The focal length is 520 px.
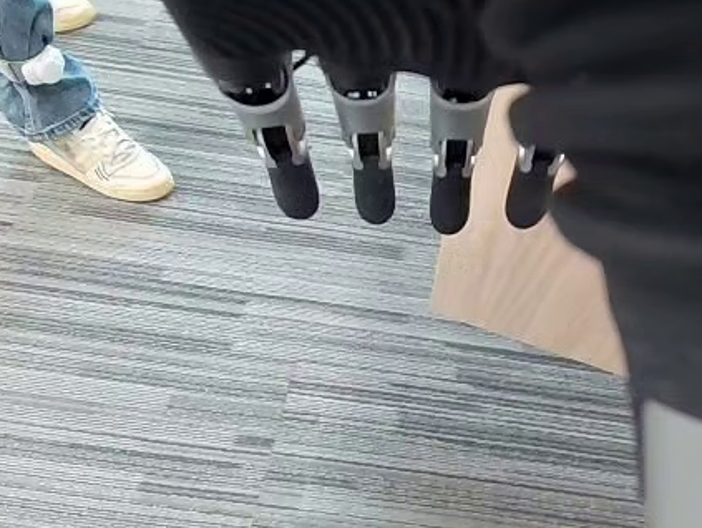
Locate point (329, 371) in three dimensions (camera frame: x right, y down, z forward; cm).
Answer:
(-2.6, 13.2, 62.8)

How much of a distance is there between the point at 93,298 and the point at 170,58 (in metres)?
0.519

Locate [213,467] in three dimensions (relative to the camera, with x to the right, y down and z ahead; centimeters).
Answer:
(-15.0, 22.3, 55.7)

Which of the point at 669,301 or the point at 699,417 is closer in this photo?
the point at 669,301

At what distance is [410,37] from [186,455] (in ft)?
1.895

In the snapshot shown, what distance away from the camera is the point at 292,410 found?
598mm

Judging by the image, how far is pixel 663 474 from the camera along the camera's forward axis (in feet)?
0.314

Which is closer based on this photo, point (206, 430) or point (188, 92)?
point (206, 430)

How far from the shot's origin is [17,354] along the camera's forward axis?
643 millimetres

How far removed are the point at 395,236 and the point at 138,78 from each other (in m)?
0.555

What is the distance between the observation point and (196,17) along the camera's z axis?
0.085 m

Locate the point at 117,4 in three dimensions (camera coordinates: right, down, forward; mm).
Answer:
(-445, -491, 1116)

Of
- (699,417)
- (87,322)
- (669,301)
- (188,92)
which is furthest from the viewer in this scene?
(188,92)

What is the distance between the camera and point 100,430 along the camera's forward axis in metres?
0.583

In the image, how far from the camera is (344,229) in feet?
2.544

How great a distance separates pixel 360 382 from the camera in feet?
2.024

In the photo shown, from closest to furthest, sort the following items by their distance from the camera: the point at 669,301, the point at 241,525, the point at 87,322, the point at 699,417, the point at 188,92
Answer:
the point at 669,301 < the point at 699,417 < the point at 241,525 < the point at 87,322 < the point at 188,92

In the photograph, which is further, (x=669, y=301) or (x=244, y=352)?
(x=244, y=352)

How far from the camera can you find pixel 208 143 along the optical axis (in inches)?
35.06

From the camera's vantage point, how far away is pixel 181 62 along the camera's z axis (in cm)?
101.4

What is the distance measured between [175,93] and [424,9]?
0.977m

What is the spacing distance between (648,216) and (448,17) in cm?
3.5

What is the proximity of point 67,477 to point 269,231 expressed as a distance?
39.6 centimetres
